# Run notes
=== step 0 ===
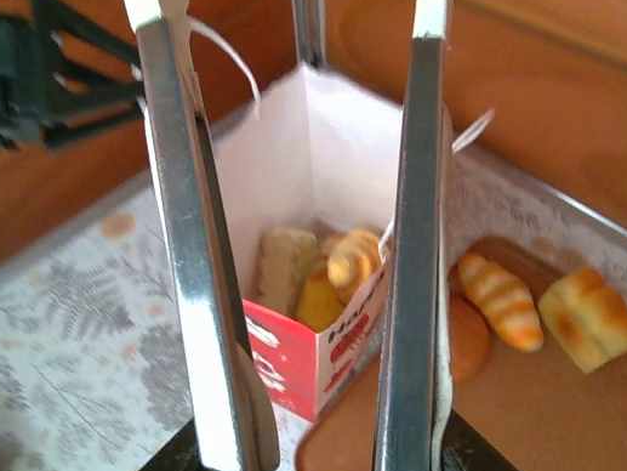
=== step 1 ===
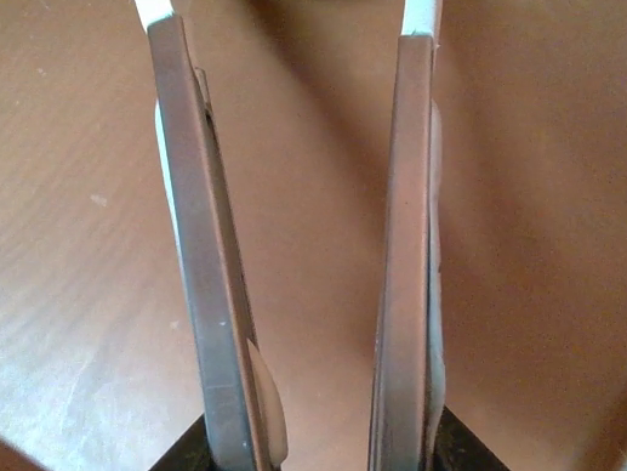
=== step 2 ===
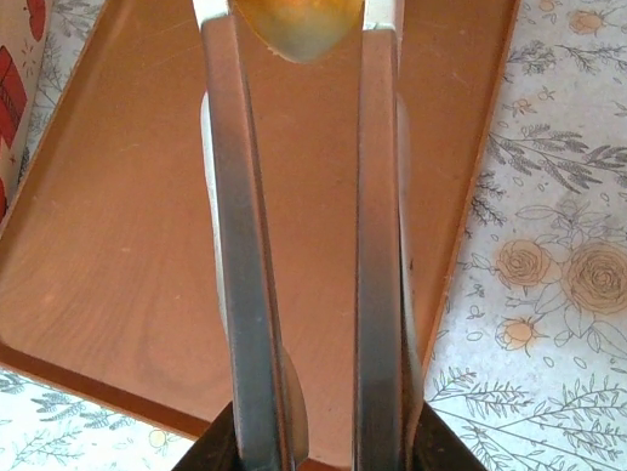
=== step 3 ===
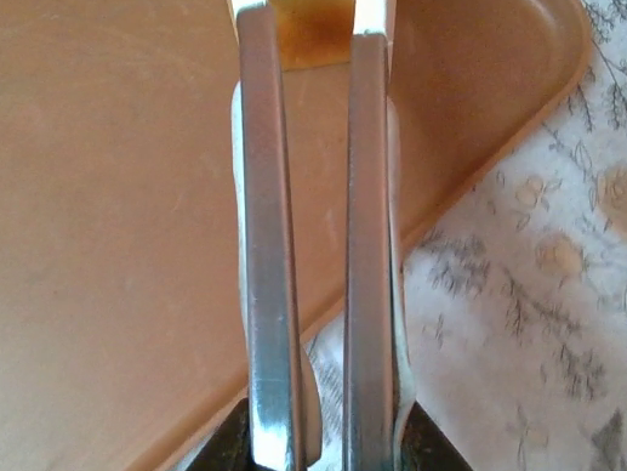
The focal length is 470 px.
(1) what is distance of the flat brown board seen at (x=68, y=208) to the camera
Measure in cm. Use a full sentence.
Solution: From the viewpoint of this photo, the flat brown board seen at (x=68, y=208) is 15.9 centimetres away.
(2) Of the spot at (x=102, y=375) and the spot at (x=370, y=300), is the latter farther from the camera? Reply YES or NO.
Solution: NO
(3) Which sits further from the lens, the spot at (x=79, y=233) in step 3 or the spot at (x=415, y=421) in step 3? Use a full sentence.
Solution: Out of the spot at (x=415, y=421) in step 3 and the spot at (x=79, y=233) in step 3, the one further from the camera is the spot at (x=79, y=233) in step 3.
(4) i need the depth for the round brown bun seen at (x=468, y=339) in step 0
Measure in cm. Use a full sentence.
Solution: From the lens, the round brown bun seen at (x=468, y=339) in step 0 is about 48.6 centimetres away.
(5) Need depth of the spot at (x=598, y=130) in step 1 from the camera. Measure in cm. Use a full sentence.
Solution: By my estimate, the spot at (x=598, y=130) in step 1 is 17.0 centimetres from the camera.
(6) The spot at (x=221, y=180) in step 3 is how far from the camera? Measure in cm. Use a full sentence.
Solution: From the lens, the spot at (x=221, y=180) in step 3 is about 16.6 centimetres away.
